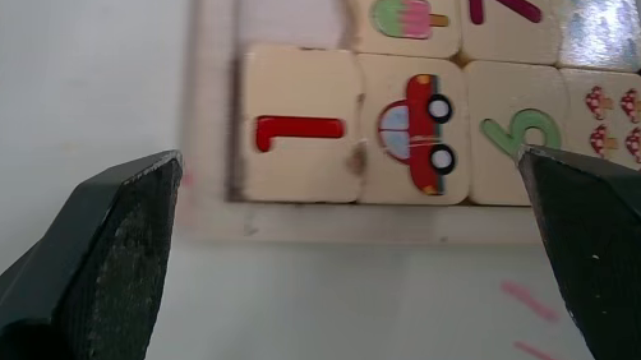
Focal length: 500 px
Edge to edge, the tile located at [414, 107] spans 2.7 centimetres.
